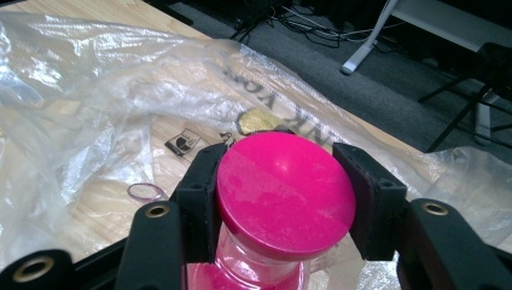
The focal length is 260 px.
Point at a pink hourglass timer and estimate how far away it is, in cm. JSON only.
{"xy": [286, 199], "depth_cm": 7.4}
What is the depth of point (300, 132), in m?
0.200
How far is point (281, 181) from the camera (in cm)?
7.7
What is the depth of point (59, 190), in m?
0.182
